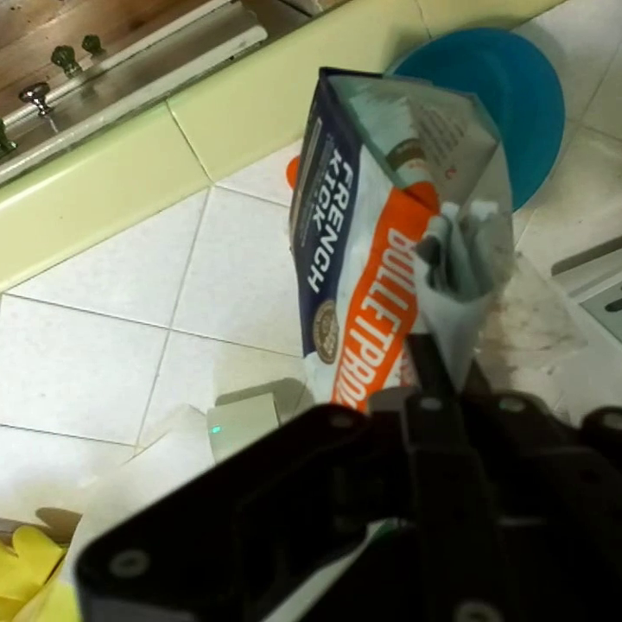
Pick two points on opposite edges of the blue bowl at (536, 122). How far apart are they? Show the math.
True size ≈ 9.9 cm
Opposite edges: (441, 36), (556, 162)
Apparent size = √((556 - 441)² + (162 - 36)²) = 171 px
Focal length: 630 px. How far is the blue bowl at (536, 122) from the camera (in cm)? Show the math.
Distance = focal length × true size / apparent size = 630 × 9.9 / 171 = 36.5 cm
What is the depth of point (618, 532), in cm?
8.5
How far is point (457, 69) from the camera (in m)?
0.38
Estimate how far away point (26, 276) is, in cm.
40.3
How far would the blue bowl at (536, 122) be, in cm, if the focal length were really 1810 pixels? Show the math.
Distance = focal length × true size / apparent size = 1810 × 9.9 / 171 = 104.8 cm
